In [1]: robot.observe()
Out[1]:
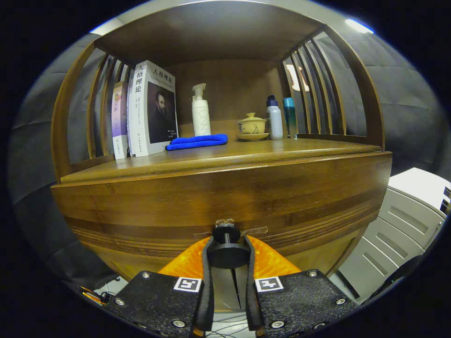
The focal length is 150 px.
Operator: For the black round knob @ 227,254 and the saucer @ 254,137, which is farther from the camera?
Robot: That's the saucer.
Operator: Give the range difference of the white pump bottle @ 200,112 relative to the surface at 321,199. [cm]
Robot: Roughly 21.2 centimeters.
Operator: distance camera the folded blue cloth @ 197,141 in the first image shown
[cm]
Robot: Approximately 33.3 centimeters.
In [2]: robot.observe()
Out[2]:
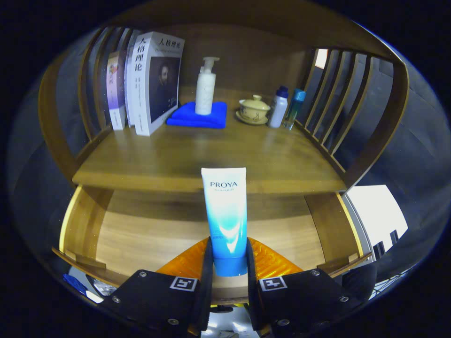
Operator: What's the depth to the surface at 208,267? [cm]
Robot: The surface at 208,267 sits about 8.4 centimeters away.
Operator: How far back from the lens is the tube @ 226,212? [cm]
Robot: I'd say 11.4 centimeters.
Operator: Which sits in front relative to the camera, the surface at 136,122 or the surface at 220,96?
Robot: Pretty sure it's the surface at 136,122.
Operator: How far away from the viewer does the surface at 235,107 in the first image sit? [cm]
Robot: I'd estimate 45.2 centimeters.
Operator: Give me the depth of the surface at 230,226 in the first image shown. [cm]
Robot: Depth: 13.5 centimeters.
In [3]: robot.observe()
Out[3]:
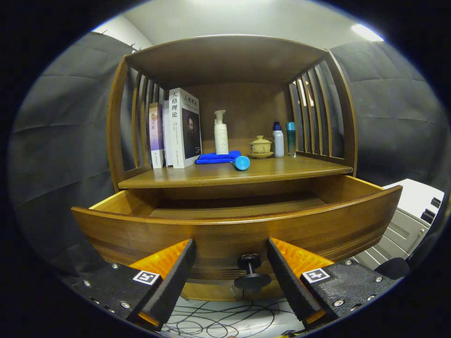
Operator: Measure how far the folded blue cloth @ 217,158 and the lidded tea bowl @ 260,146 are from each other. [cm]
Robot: Just about 13.9 centimeters.
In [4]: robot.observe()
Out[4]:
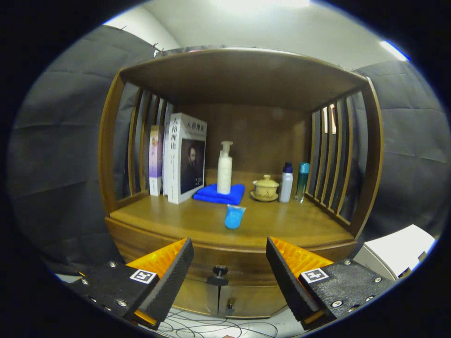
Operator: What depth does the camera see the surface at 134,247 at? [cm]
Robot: It's about 24.1 centimeters away.
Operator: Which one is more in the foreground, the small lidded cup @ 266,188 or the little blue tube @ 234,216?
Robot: The little blue tube is in front.
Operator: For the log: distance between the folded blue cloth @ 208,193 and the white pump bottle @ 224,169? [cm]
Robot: 9.4 centimeters or so.
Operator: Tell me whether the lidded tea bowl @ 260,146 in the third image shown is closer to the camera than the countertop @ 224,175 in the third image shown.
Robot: No.
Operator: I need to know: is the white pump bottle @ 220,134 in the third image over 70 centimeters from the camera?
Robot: No.
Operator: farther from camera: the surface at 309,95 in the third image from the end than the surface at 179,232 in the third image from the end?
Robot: Yes.
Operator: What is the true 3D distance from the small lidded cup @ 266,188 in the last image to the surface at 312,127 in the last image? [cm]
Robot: I get 31.6 centimeters.
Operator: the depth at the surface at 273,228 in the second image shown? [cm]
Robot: Its depth is about 28.4 centimeters.
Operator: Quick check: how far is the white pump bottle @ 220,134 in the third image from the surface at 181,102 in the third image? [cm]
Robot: Looks like 16.8 centimeters.
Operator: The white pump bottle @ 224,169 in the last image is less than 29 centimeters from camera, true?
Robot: No.
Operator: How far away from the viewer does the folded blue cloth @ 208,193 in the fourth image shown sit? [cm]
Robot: About 42.3 centimeters from the camera.
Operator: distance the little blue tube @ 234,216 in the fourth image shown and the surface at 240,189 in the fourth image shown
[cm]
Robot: approx 21.8 centimeters
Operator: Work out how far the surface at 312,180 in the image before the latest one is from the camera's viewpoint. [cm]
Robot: Its depth is about 42.3 centimeters.
